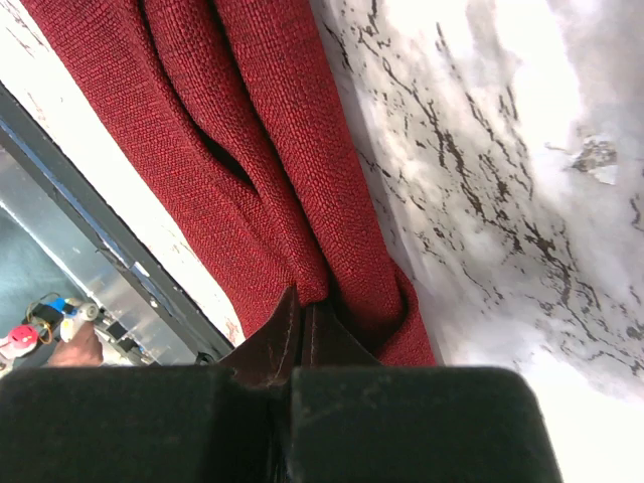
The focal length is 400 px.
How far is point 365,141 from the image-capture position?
0.092m

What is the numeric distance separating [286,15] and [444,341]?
0.101 metres

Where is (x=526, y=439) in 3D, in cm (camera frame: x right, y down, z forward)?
(1.6, 1.5, 3.0)

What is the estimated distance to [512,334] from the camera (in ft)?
0.342

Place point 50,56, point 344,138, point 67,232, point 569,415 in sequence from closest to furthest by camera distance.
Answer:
point 344,138
point 569,415
point 50,56
point 67,232

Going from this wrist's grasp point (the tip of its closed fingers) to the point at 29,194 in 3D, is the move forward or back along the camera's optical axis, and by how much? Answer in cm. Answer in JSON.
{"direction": "forward", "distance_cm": 28.2}

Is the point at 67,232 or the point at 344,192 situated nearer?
the point at 344,192

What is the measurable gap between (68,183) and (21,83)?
10.4 cm

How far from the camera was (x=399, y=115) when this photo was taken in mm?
82

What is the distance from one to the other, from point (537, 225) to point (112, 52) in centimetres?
12.0

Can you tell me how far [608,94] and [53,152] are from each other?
321 millimetres

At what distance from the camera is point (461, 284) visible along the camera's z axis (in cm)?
10.4

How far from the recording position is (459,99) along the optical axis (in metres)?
0.072

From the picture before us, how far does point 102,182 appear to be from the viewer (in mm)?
245

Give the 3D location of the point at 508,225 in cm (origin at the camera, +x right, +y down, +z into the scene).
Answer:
(3.9, -0.4, 8.3)

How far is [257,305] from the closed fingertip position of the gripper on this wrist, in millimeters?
23

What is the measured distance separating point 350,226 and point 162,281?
272mm

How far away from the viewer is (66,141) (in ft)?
0.770

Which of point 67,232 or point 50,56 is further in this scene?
point 67,232

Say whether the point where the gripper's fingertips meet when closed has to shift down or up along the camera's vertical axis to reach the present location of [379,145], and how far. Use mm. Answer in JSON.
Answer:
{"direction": "up", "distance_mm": 42}

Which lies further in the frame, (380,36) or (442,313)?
(442,313)

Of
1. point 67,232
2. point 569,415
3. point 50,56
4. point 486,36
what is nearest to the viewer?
point 486,36

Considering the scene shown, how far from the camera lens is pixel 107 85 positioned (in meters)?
0.120

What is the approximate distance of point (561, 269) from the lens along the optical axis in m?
0.082

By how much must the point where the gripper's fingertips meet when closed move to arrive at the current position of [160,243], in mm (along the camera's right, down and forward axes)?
(-99, -20, 102)

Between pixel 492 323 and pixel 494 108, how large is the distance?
61 mm

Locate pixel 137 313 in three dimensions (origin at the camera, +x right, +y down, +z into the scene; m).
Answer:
(-0.243, 0.091, 0.509)
